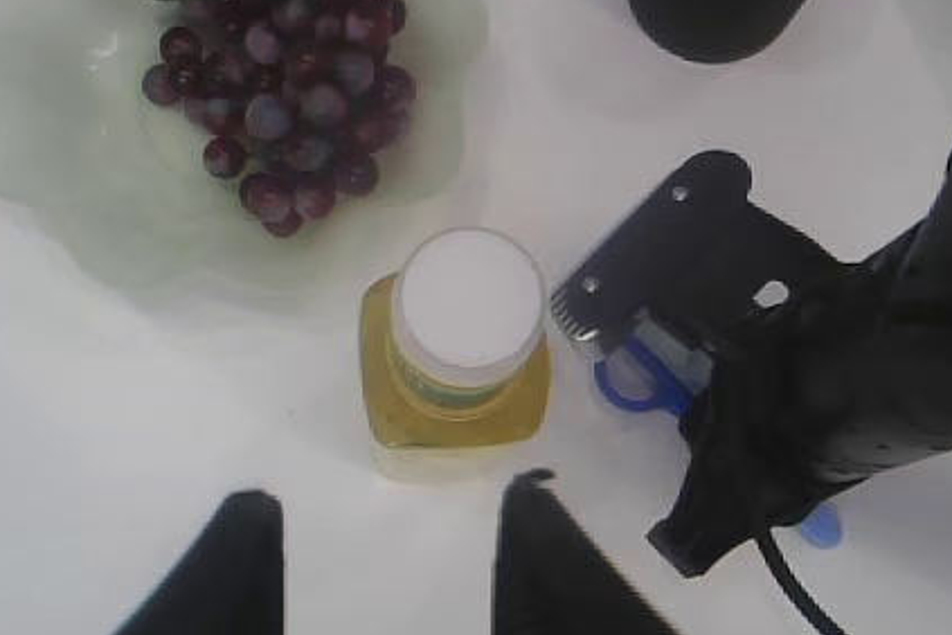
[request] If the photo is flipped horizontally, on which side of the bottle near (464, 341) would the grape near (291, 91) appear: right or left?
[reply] Right.
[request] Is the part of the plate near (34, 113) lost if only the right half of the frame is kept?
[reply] Yes.
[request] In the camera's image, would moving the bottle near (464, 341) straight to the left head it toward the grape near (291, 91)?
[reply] Yes.
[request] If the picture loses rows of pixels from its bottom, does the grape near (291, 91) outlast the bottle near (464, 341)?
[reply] Yes.
